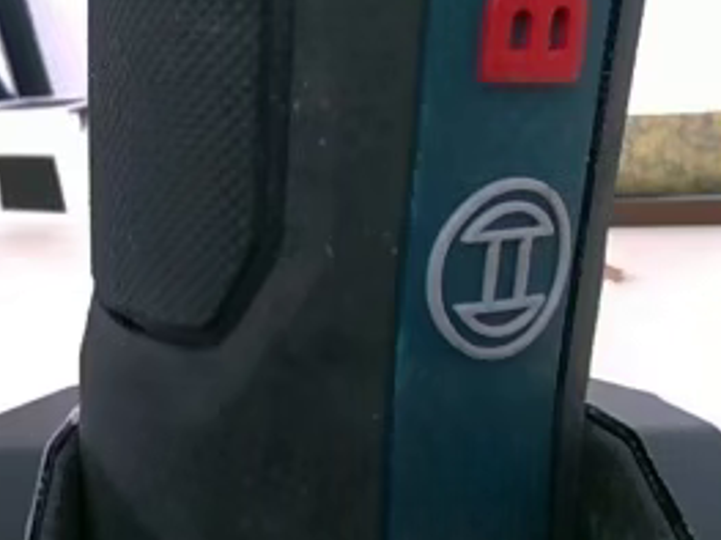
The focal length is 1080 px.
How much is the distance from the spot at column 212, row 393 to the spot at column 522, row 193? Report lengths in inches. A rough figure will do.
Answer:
about 1 inch
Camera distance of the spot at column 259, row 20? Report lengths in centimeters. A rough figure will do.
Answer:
about 6 centimeters
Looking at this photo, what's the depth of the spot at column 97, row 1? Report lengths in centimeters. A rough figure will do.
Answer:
about 7 centimeters
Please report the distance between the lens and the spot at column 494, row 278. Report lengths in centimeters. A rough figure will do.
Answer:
about 7 centimeters
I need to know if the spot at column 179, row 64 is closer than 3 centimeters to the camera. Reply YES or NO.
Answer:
NO
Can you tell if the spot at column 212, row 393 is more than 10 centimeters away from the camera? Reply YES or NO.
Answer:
NO
